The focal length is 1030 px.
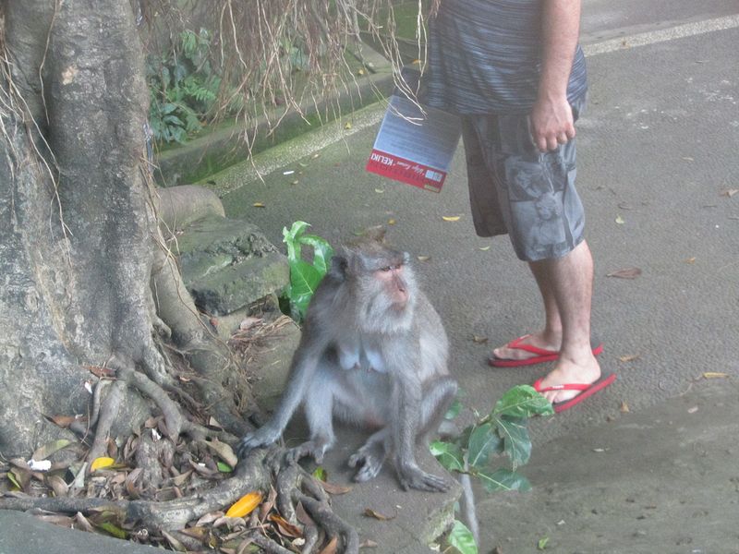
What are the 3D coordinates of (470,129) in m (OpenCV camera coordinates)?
(0.41, -0.59, 4.15)

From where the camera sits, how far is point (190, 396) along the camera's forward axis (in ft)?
11.2

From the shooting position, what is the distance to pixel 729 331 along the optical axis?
15.3 feet

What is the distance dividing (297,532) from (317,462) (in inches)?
16.4

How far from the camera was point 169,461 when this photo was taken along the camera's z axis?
308cm

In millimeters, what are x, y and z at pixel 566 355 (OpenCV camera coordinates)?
(840, 336, 4391)

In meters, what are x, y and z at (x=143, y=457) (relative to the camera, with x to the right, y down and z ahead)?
(-0.66, 0.53, 3.03)

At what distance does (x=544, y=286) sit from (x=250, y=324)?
1283 millimetres

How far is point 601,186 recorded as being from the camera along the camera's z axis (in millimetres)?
6105

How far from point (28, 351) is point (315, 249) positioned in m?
1.98

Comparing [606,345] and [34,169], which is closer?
[34,169]

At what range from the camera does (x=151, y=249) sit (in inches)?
128

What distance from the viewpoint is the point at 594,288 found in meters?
5.11

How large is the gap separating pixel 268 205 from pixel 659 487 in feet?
10.6

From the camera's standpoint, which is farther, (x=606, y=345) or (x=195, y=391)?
(x=606, y=345)

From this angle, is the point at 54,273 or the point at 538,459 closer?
the point at 54,273

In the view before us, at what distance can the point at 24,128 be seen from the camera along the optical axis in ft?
9.33

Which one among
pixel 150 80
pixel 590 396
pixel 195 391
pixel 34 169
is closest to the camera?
pixel 34 169

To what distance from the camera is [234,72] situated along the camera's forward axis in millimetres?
3582

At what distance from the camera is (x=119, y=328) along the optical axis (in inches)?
129

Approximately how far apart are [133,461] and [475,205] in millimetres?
1979

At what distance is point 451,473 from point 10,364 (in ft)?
5.13

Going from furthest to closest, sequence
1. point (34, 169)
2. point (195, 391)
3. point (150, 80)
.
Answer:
point (150, 80), point (195, 391), point (34, 169)
